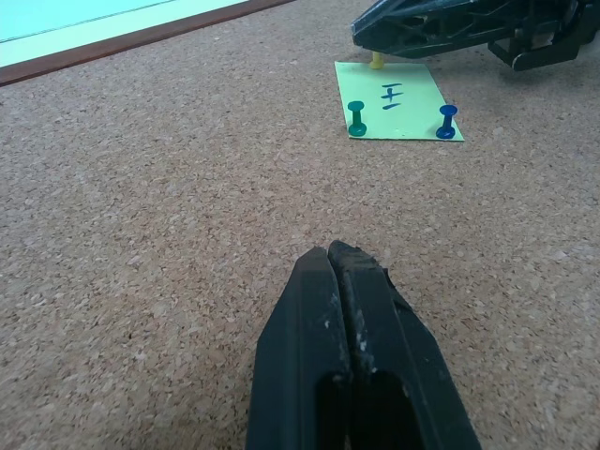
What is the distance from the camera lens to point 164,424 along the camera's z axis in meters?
0.08

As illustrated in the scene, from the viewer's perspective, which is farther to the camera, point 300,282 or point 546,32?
point 546,32

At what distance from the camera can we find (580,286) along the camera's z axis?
0.11 meters

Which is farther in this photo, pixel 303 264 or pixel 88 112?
pixel 88 112

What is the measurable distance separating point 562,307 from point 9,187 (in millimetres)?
187

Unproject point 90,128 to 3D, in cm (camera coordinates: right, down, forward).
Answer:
(-9.2, -4.4, 16.0)

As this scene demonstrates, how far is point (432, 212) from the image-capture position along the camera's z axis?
12.9 centimetres

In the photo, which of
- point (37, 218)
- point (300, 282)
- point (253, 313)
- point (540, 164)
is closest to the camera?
point (300, 282)

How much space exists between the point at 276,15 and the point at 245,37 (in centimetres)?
4.5

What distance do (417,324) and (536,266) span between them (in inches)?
2.55

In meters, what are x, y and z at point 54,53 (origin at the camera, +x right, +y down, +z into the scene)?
(-0.140, -0.099, 0.206)

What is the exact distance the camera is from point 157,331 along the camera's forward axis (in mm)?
98

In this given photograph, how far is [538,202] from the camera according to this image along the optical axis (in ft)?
0.44

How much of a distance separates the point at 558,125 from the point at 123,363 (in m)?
0.20

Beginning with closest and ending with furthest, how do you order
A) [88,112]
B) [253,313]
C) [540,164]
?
[253,313] → [540,164] → [88,112]

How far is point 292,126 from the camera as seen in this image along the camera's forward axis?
164 mm

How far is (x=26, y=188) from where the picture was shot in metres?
0.13

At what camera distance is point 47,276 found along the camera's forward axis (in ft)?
0.35

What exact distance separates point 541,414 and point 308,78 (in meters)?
0.17

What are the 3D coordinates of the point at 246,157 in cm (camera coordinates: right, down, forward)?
(-2.2, -2.8, 14.8)

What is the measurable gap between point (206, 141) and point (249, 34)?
0.12 m

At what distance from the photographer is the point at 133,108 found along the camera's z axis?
0.17 m

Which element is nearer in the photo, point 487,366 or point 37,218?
point 487,366
